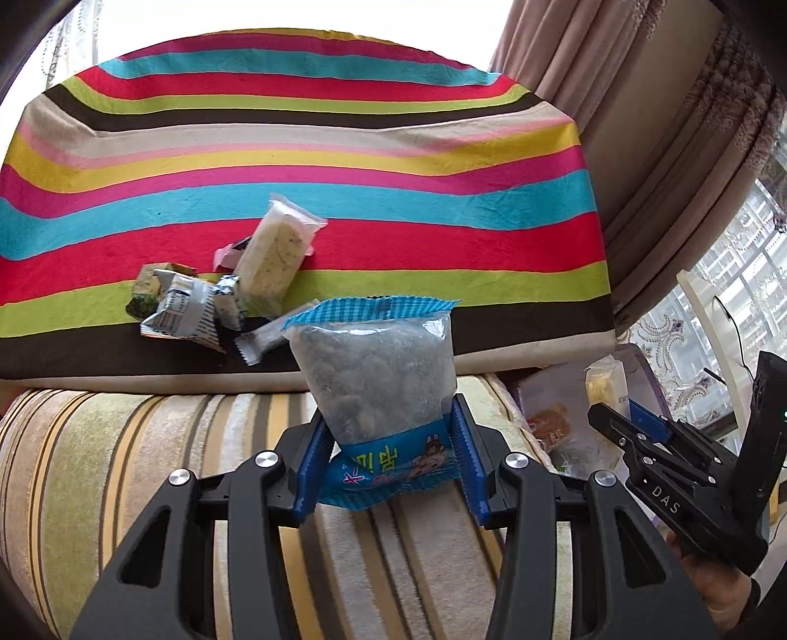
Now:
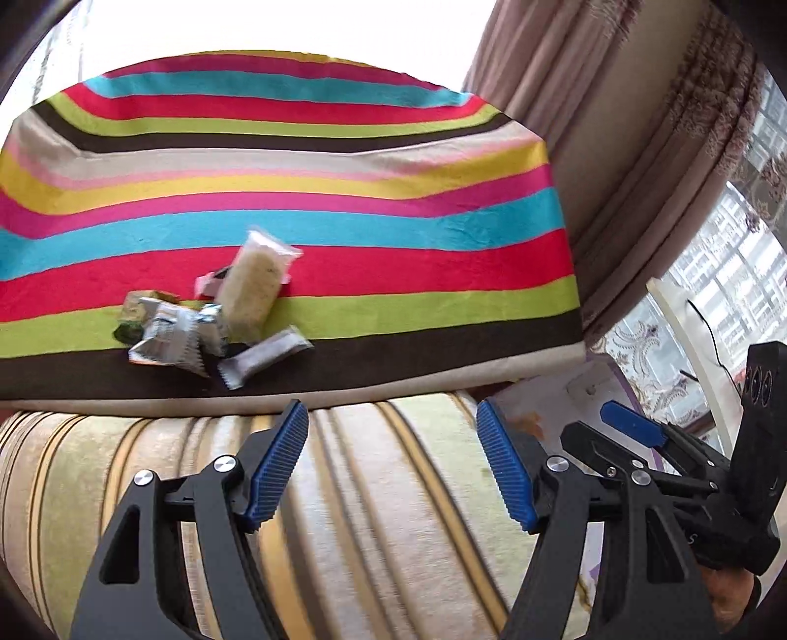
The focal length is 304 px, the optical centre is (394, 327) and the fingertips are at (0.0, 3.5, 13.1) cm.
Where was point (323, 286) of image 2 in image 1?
[350, 259]
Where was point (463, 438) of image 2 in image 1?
[495, 425]
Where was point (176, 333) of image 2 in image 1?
[190, 305]
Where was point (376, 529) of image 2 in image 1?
[399, 526]
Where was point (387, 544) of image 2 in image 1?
[410, 542]
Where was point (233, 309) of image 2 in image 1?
[252, 281]
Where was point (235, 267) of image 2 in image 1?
[255, 238]
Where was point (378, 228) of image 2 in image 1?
[407, 203]
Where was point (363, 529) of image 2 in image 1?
[386, 526]
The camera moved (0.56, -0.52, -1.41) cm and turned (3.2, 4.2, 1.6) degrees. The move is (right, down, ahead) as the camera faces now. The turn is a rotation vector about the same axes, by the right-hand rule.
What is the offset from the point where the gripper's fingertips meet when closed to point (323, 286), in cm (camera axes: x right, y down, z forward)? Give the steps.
In image 1: (350, 259)
Lens distortion: small
With the camera's turn undone = (350, 259) rotated by (-3.2, -4.2, -1.6) degrees = (326, 277)
Shift in y = 277 - 286 = -9 px, too small to triangulate
Depth by eye ≈ 26.9 cm
Right of the camera ≈ -6.5 cm
Down from the camera ≈ -3.8 cm
Offset = (right, down, depth) - fingertips = (-6.5, -3.8, 26.9) - (0.0, 3.5, 13.1) = (-6.5, -7.3, 13.8) cm
Would the fingertips close on that exact spot? no
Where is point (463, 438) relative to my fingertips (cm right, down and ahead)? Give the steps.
In image 1: (495, 425)
Lens distortion: too large to triangulate
Depth by eye ≈ 19.3 cm
Right of the camera ≈ 4.7 cm
Down from the camera ≈ 7.5 cm
Offset = (right, down, depth) - fingertips = (4.7, 7.5, 19.3) - (0.0, 3.5, 13.1) = (4.7, 4.0, 6.2) cm
Would the fingertips close on that exact spot? no
